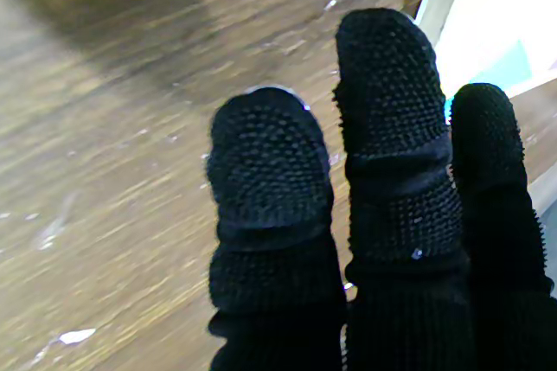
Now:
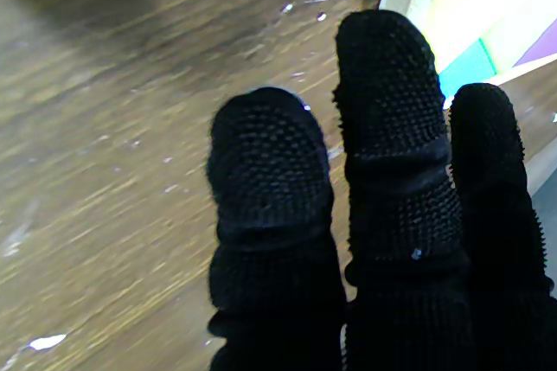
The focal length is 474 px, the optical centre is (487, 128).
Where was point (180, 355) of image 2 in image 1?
[204, 352]
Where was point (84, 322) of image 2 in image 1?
[113, 316]
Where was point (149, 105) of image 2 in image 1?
[189, 100]
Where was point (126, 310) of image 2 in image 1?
[155, 305]
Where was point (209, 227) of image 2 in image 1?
hidden
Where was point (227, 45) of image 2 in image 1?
[269, 40]
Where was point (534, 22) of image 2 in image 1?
out of view
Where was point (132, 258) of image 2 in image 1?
[164, 254]
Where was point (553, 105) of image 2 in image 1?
out of view
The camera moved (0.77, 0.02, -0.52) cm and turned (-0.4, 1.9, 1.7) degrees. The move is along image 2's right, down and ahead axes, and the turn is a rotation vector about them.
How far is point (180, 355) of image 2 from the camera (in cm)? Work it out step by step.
Same point in image 1: (204, 352)
Lens distortion: small
With the camera's turn undone = (204, 352) rotated by (0.4, -1.9, -1.7) degrees = (190, 361)
Parallax in x = 190 - 180 = 10 px
Pixels from centre = 190 - 487 = -297 px
Depth = (focal length * move right - pixels from centre * move ahead) / parallax = (474 * 0.77 - (-297) * (-0.52)) / 10 = (364.98 - 154.44) / 10 = 210.54 / 10 = 21.1 cm
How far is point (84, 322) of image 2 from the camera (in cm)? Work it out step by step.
Same point in image 1: (113, 316)
Lens distortion: too large to triangulate
Depth ≈ 15.0 cm
